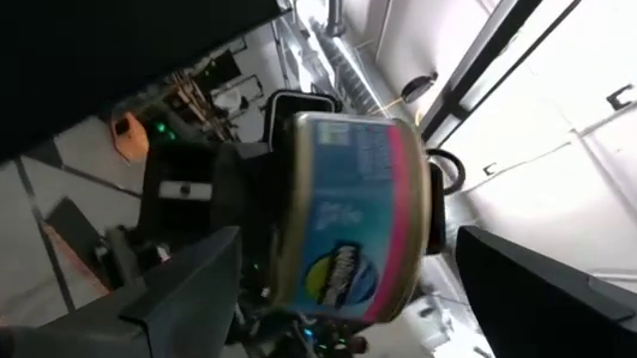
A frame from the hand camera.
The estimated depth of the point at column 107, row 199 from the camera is 3.33 m.
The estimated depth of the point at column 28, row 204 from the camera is 2.34 m.
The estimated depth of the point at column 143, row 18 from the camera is 1.40 m.
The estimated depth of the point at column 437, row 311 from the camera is 4.91 m.
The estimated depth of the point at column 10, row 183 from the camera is 2.27 m.
